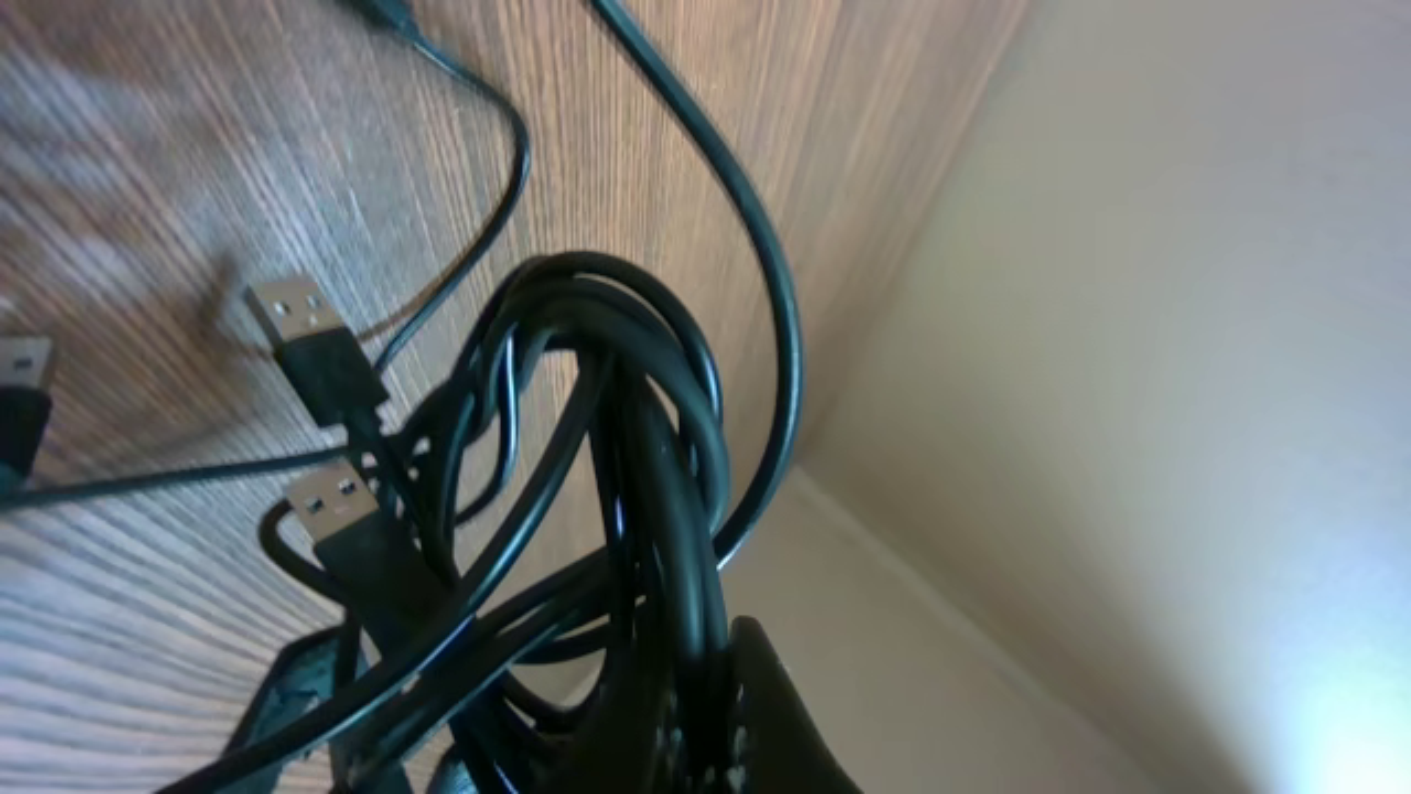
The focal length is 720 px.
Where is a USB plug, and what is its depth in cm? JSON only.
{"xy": [320, 356], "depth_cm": 14.7}
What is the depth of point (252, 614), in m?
0.247
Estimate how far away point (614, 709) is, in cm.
6.7
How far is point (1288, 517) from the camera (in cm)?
54.2
